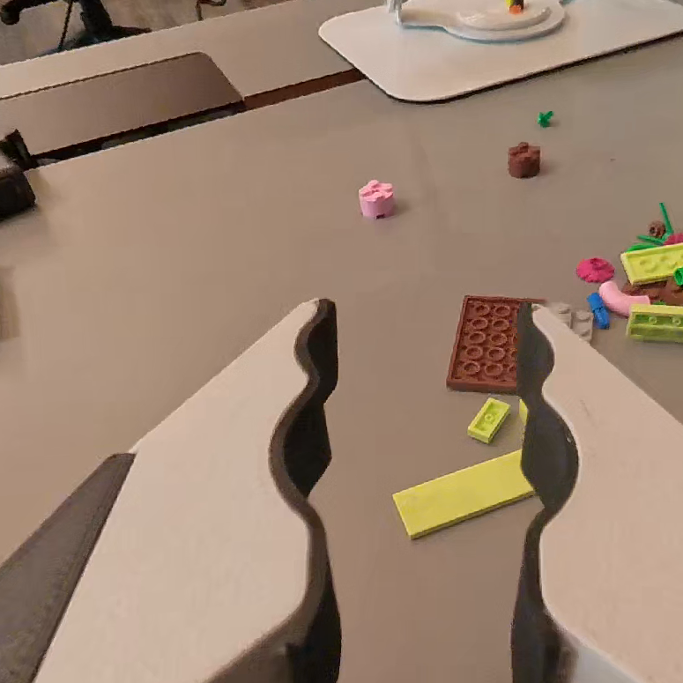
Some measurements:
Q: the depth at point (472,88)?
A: 42.0 centimeters
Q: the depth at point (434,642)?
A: 18.1 centimeters
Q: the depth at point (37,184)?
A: 40.8 centimeters
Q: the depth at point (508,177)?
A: 34.9 centimeters
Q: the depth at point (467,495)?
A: 21.0 centimeters
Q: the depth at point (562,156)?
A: 35.7 centimeters
